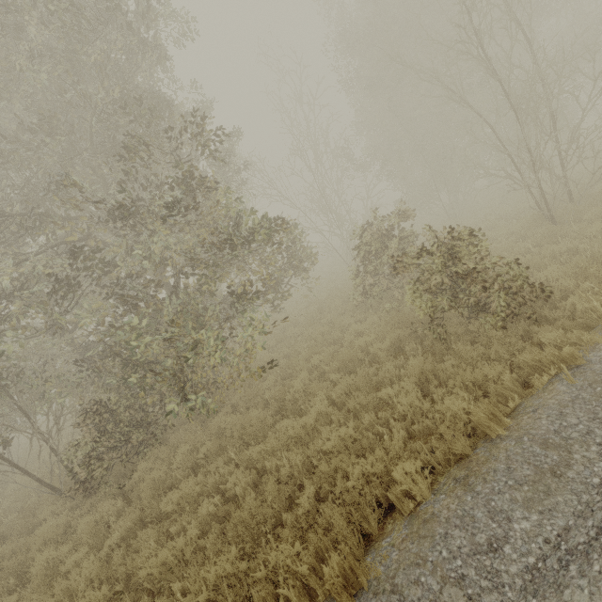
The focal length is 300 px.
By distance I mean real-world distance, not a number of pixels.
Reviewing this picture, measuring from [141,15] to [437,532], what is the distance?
39.6 feet

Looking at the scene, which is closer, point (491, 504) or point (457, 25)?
point (491, 504)

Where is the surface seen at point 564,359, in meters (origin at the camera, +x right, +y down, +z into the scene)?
(3.79, 0.84, 4.32)

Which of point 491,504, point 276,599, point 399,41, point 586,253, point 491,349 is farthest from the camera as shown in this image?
point 399,41

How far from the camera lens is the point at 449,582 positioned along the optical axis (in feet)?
8.60

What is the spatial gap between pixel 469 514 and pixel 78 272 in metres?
8.40

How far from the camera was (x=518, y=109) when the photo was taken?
379 inches

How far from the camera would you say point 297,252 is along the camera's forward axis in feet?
41.1

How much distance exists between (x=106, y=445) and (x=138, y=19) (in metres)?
11.7

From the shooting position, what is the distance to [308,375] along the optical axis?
8086mm

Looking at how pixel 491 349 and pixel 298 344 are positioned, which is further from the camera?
pixel 298 344

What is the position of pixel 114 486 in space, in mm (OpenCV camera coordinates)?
(-4742, 4718, 7645)

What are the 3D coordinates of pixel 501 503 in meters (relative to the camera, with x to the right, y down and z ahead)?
(1.99, 2.01, 2.98)

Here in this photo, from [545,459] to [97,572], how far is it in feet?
22.1

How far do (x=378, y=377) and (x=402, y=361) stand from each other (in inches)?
25.5

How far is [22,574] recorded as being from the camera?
627 centimetres

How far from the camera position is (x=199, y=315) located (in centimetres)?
804

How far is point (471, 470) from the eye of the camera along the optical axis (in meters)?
3.56

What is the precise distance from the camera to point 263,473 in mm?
5902

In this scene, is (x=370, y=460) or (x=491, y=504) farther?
(x=370, y=460)

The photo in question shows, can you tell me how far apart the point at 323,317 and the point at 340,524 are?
9.21 meters

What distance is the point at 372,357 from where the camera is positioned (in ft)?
26.1

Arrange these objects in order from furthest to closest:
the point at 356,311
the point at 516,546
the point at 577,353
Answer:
1. the point at 356,311
2. the point at 577,353
3. the point at 516,546
